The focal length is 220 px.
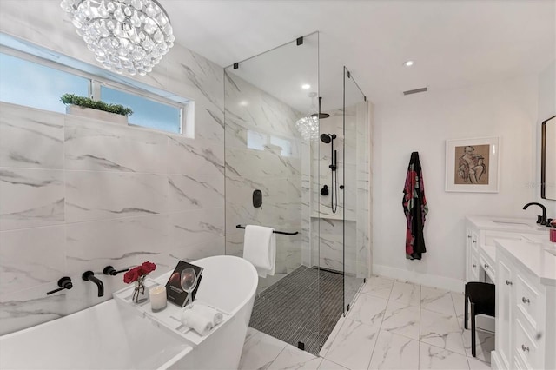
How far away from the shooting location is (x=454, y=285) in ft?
9.52

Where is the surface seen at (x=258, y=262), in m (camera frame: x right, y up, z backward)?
(-0.19, -0.75, -2.12)

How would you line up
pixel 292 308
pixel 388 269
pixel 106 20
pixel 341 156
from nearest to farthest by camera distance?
pixel 106 20 → pixel 292 308 → pixel 341 156 → pixel 388 269

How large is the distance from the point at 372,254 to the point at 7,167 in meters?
3.89

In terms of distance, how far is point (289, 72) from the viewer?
84.4 inches

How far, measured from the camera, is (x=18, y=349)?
1.17 metres

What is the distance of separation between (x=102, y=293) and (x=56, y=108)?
1.22m

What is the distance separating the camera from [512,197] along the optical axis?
2.57 meters

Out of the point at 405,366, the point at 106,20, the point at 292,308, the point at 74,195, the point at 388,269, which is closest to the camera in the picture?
the point at 106,20

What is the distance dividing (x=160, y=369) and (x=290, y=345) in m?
1.36

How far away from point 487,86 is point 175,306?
3981mm

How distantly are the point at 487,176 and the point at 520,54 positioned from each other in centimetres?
132

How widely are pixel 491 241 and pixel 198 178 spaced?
2984 millimetres

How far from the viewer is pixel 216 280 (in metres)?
2.07

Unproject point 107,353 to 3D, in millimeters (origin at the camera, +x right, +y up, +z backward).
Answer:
(-1131, -1119, -1457)

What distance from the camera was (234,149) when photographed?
2436mm

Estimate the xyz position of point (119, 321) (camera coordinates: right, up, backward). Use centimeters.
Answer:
(-111, -96, -154)

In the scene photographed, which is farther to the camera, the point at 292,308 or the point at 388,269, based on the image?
the point at 388,269

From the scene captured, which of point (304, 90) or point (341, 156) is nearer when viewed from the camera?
point (304, 90)

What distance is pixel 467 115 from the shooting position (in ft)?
9.15

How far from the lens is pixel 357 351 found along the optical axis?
74.8 inches

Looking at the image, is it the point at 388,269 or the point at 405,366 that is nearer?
the point at 405,366

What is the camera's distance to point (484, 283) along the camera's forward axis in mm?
2018
